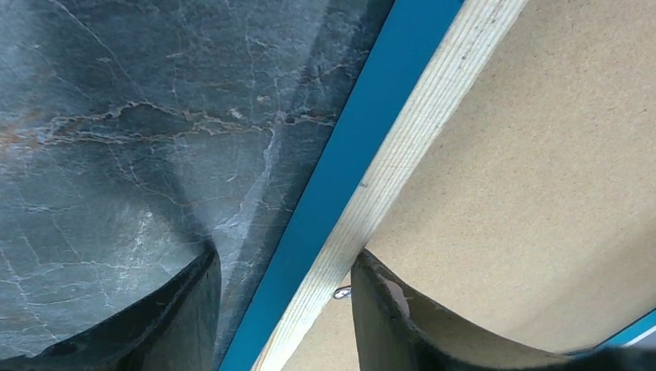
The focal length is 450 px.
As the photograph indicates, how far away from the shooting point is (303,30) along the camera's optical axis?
0.099 meters

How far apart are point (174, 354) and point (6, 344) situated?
0.329 feet

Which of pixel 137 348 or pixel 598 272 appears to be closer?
pixel 137 348

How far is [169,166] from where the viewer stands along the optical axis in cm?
11.3

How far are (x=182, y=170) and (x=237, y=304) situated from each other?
7.4 centimetres

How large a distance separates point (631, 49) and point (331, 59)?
0.288ft

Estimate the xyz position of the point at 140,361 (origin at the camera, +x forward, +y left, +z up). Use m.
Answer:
(0.064, 0.028, -0.026)

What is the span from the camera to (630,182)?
19.2cm

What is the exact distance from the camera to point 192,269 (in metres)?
0.116

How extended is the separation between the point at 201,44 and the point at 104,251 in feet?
0.231

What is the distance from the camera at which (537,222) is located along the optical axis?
188 mm

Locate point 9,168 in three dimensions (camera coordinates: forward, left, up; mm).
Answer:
(97, 73, 4)

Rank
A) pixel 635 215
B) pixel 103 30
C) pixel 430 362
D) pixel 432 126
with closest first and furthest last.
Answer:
pixel 430 362, pixel 103 30, pixel 432 126, pixel 635 215

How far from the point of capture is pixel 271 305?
158mm

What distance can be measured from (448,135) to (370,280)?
0.162 feet

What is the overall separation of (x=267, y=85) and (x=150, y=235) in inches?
2.29

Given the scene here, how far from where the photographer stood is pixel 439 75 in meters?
0.106

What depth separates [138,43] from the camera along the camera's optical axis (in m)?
0.088

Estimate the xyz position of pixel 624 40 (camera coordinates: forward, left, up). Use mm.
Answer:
(130, -80, 39)

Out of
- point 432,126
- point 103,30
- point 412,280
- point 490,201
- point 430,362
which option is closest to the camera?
point 430,362

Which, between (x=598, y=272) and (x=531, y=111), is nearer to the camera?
(x=531, y=111)

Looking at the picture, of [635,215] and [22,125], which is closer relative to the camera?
[22,125]

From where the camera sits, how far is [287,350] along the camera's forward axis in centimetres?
17.4
